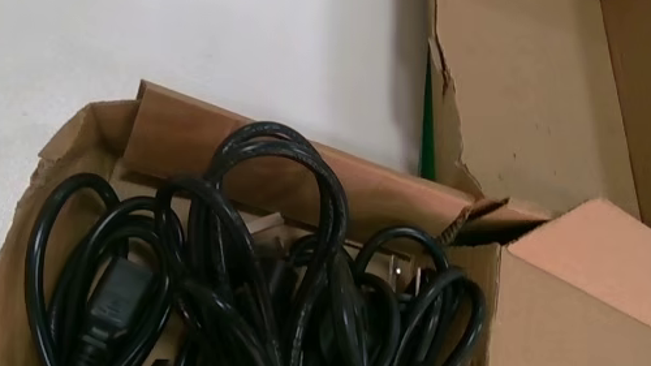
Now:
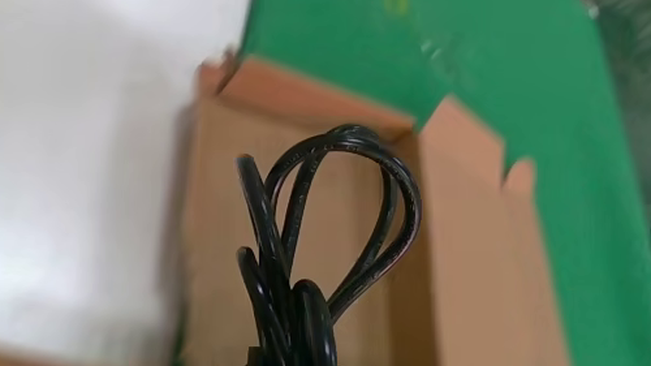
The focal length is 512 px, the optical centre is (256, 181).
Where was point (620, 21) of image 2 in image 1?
out of view
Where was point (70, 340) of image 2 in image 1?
hidden
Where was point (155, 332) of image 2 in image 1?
[398, 162]
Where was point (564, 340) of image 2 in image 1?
out of view
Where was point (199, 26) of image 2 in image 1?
out of view
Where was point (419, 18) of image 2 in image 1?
out of view
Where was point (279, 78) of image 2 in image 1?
out of view
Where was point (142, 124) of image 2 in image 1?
out of view
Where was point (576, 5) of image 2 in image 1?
out of view
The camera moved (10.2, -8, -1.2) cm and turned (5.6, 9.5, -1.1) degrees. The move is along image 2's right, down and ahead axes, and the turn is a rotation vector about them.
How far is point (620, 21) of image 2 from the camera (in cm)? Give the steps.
Same point in image 1: out of view, so can't triangulate
Estimated depth ≈ 308.0 cm
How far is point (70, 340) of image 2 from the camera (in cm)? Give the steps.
Same point in image 1: hidden, so can't triangulate
Estimated depth ≈ 31.7 cm
